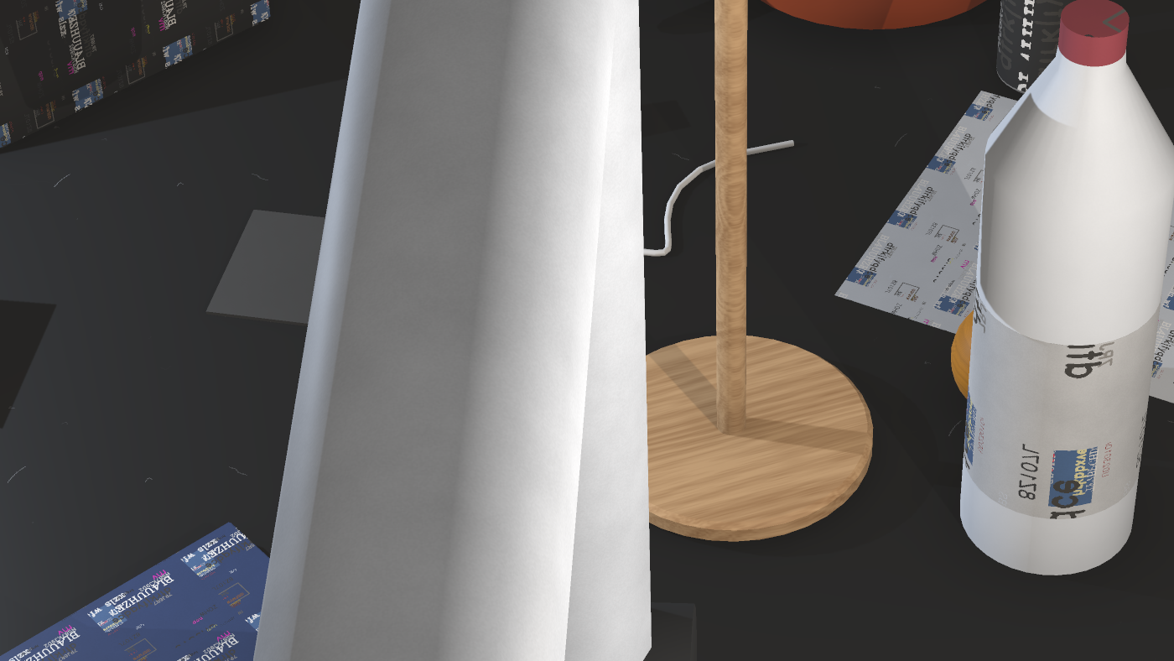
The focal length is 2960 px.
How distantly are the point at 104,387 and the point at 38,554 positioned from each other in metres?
0.127

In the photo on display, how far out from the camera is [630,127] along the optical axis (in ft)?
3.316

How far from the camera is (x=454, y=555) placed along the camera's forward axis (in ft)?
2.266

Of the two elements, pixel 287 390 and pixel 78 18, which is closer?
pixel 287 390

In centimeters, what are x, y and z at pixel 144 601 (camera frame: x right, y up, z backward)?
(-22.1, -13.5, -147.7)

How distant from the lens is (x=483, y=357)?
2.401 feet

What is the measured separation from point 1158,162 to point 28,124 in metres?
0.741

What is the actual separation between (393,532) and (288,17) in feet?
3.967

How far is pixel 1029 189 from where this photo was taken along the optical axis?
1.339m

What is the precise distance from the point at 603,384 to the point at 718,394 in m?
0.480

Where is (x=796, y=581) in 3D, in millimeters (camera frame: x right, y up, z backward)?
(105, -126, -1489)

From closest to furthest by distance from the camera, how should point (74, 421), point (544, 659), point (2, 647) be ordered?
point (544, 659) → point (2, 647) → point (74, 421)

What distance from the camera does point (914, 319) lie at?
1.634m

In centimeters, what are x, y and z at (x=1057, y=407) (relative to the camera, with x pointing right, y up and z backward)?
(22.4, -3.7, -141.0)

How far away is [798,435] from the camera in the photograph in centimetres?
154.8

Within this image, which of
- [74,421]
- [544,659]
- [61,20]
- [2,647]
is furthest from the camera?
[61,20]

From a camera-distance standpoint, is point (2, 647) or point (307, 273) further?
point (307, 273)

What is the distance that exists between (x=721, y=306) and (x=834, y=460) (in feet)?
0.353

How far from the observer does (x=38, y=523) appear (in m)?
1.538

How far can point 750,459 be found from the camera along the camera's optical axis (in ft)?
5.038

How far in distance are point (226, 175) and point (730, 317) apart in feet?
1.287

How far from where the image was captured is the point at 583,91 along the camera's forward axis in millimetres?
814
